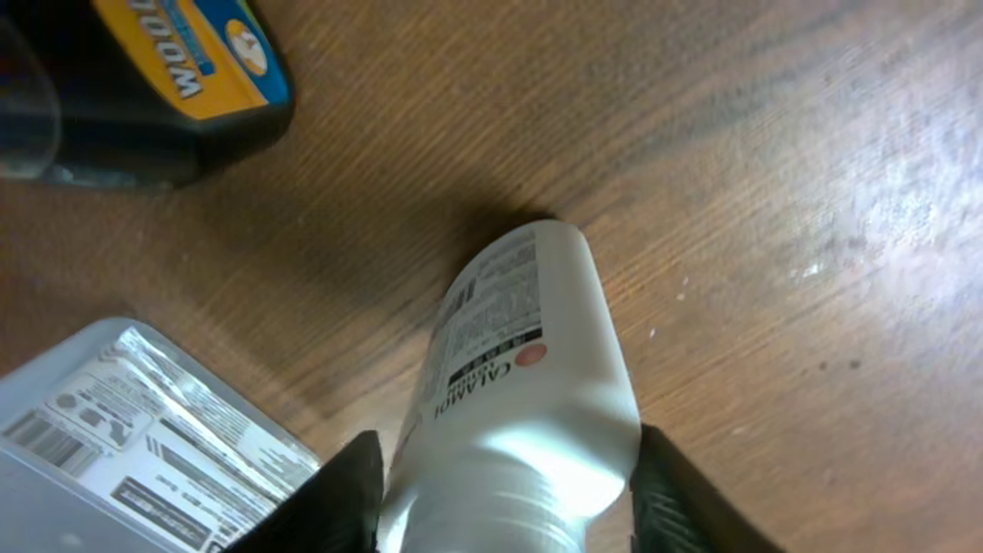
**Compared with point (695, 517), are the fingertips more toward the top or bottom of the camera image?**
The fingertips are closer to the top edge than point (695, 517).

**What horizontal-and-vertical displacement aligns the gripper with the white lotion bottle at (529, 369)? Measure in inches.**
Shift it 0.3 in right and 0.6 in up.

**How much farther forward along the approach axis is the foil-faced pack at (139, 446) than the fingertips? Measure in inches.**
1.8 in forward.

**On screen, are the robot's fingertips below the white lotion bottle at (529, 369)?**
Yes.

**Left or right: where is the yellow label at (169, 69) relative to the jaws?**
Should be left.

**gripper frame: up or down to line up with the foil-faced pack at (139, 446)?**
Move the gripper down.

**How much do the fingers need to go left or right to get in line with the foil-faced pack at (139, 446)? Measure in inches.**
Should be 4.3 in left.

